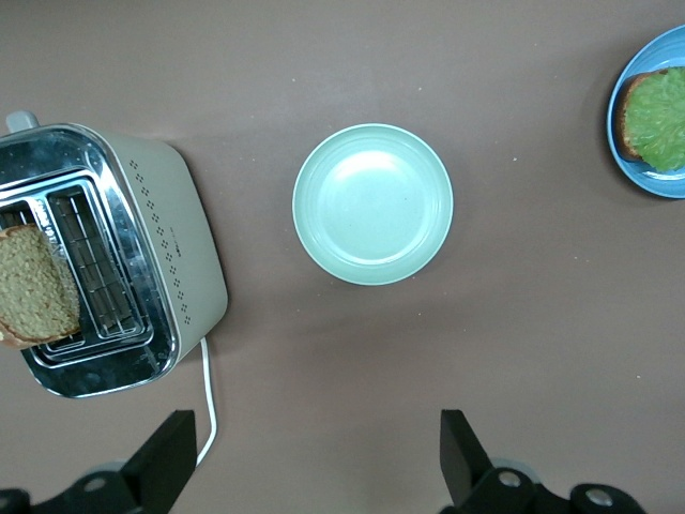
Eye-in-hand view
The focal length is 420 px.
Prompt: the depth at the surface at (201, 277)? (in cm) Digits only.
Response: 47.0

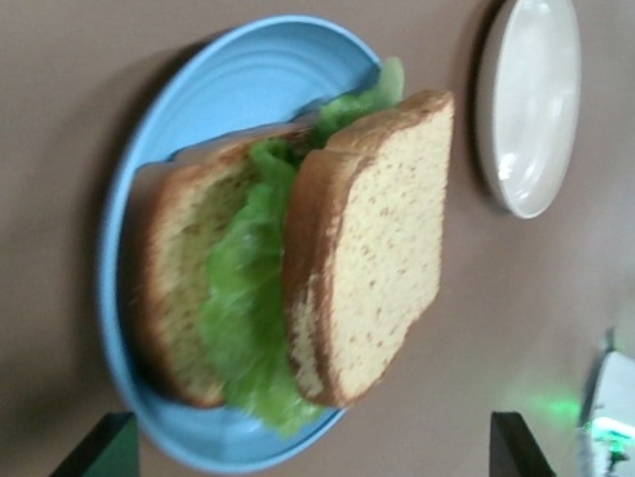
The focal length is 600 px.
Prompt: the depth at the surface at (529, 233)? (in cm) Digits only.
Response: 59.6

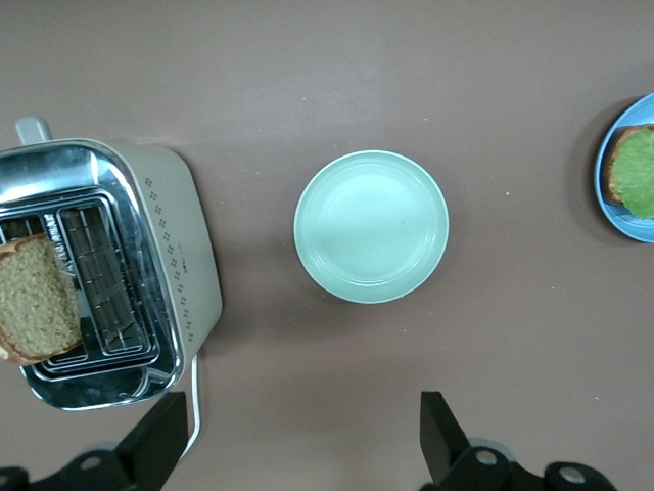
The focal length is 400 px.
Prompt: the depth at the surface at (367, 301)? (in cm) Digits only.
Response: 53.0

